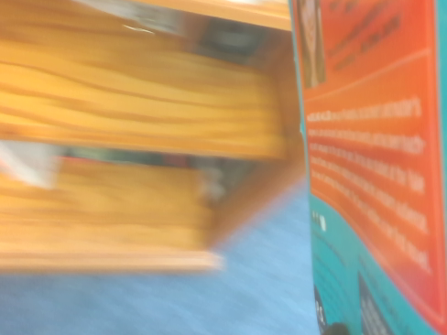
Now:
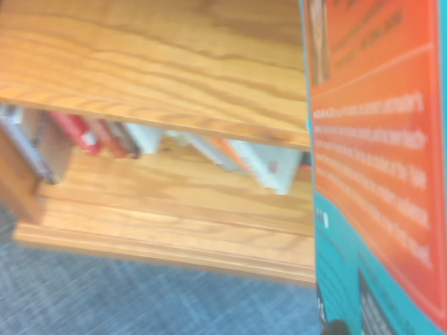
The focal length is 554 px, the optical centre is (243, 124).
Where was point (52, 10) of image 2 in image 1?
out of view
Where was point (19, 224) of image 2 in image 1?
out of view
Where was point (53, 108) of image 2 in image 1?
out of view
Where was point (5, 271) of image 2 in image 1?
out of view
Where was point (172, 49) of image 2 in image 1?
out of view
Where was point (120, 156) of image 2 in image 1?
out of view
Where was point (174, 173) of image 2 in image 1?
out of view
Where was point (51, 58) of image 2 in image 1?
out of view
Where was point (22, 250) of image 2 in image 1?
out of view
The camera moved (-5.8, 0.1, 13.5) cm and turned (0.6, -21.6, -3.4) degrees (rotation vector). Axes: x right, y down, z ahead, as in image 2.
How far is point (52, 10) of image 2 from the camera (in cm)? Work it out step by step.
Match in image 1: out of view, so can't triangulate
Depth by eye: about 66.8 cm
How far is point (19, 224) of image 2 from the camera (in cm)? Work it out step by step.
Match in image 1: out of view, so can't triangulate
Depth by eye: about 92.5 cm
